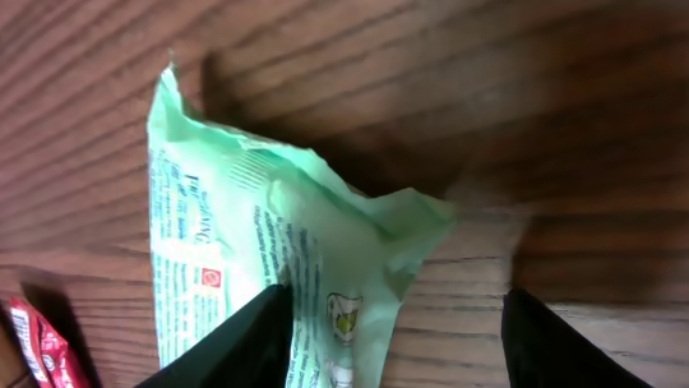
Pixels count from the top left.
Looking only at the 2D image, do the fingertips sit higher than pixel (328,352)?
Yes.

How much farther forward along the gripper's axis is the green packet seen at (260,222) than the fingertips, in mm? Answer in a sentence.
Along the tool axis, the green packet seen at (260,222) sits beyond the tool tip by 9 mm.

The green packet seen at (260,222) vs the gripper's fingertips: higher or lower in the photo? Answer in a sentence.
The green packet seen at (260,222) is higher in the photo.

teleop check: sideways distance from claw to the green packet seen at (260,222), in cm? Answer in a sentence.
The lateral shift required before the jaws line up with the green packet seen at (260,222) is 3.2 cm to the left.

